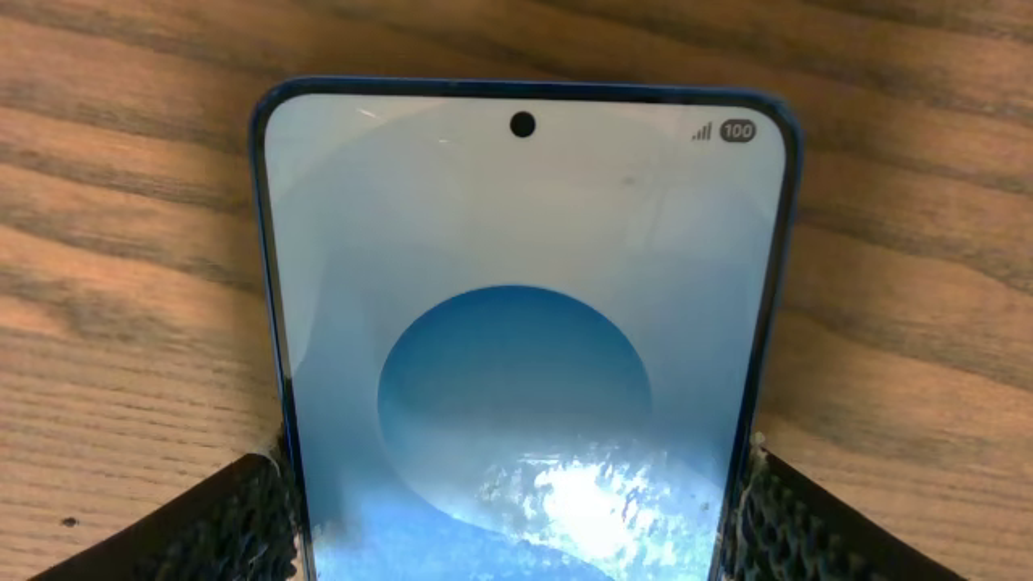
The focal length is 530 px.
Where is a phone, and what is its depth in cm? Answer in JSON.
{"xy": [517, 276], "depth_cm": 8.1}
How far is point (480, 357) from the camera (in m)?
0.085
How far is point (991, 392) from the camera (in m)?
0.091
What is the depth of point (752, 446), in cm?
9.3
